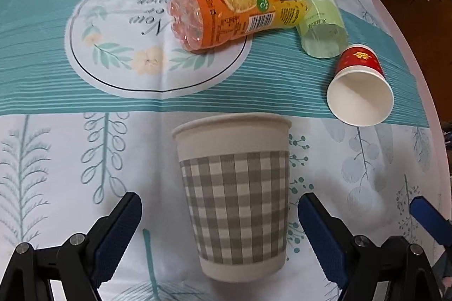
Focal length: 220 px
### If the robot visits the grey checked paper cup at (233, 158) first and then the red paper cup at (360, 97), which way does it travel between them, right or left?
right

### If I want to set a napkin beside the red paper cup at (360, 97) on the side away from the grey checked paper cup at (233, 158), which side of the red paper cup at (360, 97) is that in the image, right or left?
right

